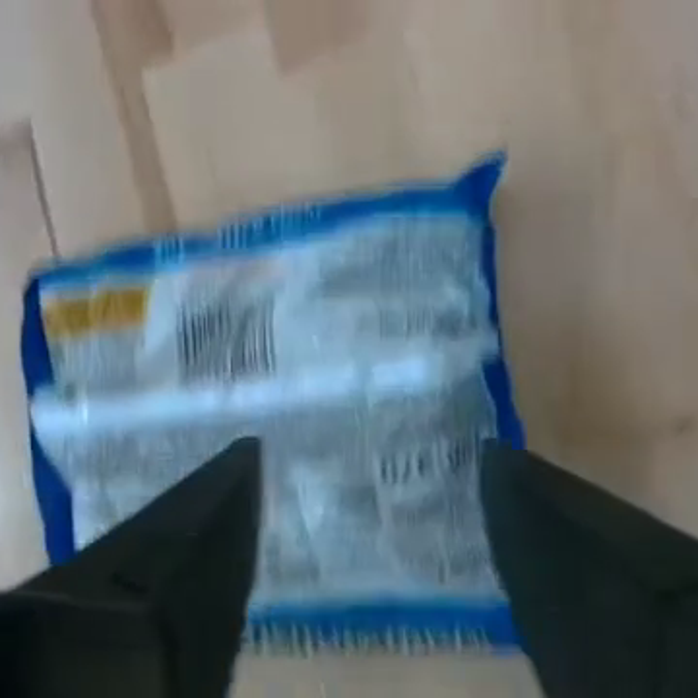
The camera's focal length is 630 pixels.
Relative to the gripper's current aim, how far over and up or down is the blue Maruchan noodle packet at <291, 328> in cm?
left by 1.7, up by 0.2
How far does the hand have to reach forward to get level with the blue Maruchan noodle packet at <291, 328> in cm? Leave out the unit.
7.1
